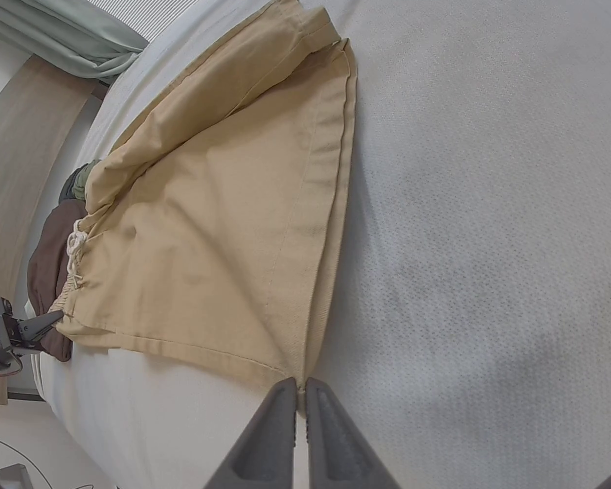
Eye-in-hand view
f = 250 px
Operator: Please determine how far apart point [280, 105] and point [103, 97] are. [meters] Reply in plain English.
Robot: roughly 1.473 metres
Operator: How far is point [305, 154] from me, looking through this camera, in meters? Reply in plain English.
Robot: Its depth is about 0.150 metres.
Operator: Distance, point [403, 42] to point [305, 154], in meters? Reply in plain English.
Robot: Close to 0.116 metres.
